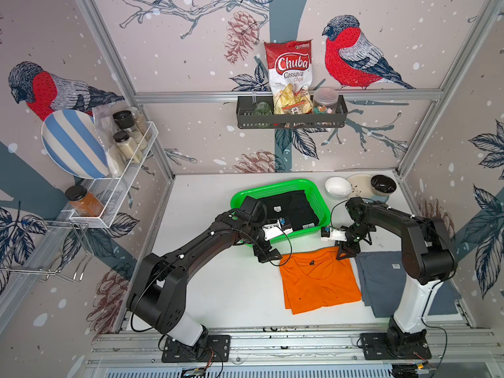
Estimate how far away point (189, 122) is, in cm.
106.7
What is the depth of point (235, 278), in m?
0.894
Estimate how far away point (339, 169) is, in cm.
128.2
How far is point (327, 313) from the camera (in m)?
0.813
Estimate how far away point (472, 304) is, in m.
0.852
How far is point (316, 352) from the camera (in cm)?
73.9
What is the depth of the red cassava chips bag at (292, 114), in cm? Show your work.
True span ≈ 14.5 cm
Edges: (273, 114), (311, 114)
Span in the image = 311 − 273 = 38 px
Focal length ≈ 240 px
Depth = focal length × true span ÷ span in the image = 240 × 14.5 ÷ 38 = 91.6 cm
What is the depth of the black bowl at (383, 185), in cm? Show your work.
True span ≈ 12.2 cm
Edges: (370, 185), (396, 185)
Span in the image = 396 − 370 = 26 px
Depth = focal length × true span ÷ span in the image = 240 × 12.2 ÷ 26 = 112.6 cm
